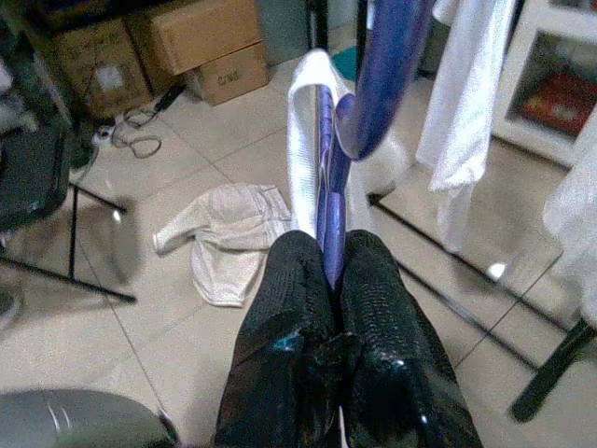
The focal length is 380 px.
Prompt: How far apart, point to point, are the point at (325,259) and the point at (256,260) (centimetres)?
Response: 99.4 cm.

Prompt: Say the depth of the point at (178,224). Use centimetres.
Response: 115.7 cm.

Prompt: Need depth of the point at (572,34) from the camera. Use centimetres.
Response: 106.3 cm.

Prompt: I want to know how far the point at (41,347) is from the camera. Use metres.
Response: 1.010 m.

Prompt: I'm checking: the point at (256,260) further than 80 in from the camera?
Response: No.

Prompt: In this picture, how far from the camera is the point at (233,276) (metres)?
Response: 1.035 m.

